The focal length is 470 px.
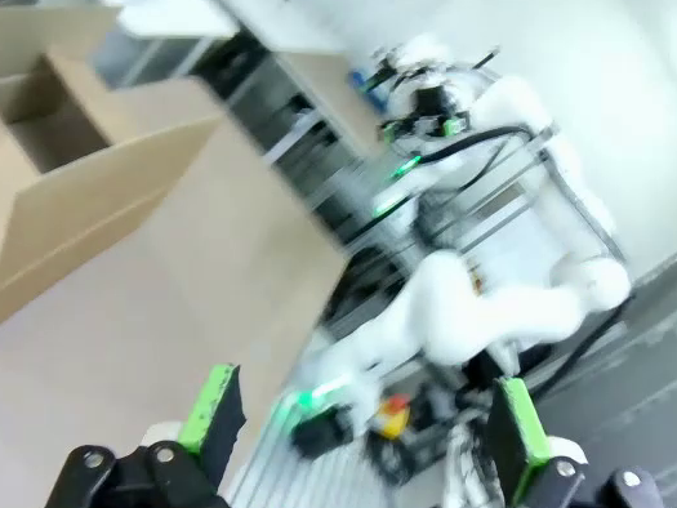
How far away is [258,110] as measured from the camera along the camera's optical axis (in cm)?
331.3

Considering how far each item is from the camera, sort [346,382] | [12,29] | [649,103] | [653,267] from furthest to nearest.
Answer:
[653,267] → [649,103] → [346,382] → [12,29]

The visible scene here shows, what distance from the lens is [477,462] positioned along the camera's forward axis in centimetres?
111.3

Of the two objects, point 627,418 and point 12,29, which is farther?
point 627,418

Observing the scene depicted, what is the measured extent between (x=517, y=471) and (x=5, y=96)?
67.3 cm

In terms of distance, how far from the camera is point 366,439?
1025 millimetres

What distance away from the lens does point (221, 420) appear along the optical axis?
0.116 m

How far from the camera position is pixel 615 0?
2.396 metres

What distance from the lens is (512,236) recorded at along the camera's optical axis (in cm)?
194.4

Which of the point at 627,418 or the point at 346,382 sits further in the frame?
the point at 627,418

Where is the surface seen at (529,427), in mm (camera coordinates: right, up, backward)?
(49, -44, -107)

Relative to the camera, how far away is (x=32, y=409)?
15.61 inches

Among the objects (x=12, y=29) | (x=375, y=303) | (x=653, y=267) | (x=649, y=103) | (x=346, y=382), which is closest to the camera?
(x=12, y=29)

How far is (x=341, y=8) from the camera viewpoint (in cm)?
295.6

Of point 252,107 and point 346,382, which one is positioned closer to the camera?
point 346,382

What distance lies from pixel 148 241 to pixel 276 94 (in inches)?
113.41

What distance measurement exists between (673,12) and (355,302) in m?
2.833

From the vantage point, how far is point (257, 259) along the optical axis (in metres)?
0.862

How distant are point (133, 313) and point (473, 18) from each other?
9.774 ft

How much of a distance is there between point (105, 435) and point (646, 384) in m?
3.027

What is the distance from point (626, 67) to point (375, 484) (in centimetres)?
304.0

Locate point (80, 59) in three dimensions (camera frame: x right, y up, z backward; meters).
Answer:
(-0.371, 0.283, -0.565)

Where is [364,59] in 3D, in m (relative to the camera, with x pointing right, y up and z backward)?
(0.182, 1.356, -3.079)
